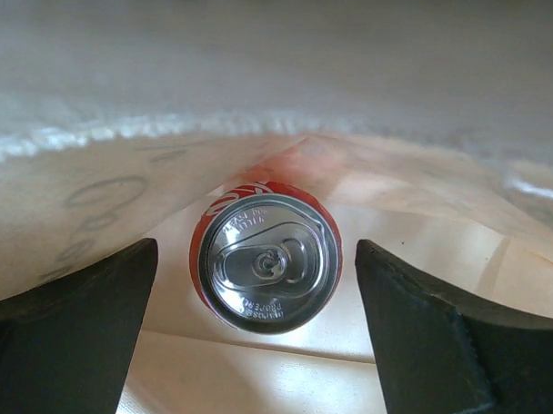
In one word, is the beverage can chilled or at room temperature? Indeterminable.
Looking at this photo, what's the depth of the red beverage can @ (268, 258)? Write numbers in words. Fourteen centimetres
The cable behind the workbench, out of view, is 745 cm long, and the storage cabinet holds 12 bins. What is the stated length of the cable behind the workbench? It is 745 cm.
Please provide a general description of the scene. A beverage can is viewed from above, with its metallic lid and pull tab facing the camera. It rests on a pale surface, and a pale, partly translucent sheet-like material extends across the upper part of the view. Two dark gripper fingers enter from the lower left and lower right.
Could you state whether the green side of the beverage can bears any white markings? The side of the can is red rather than green, and it does bear white markings.
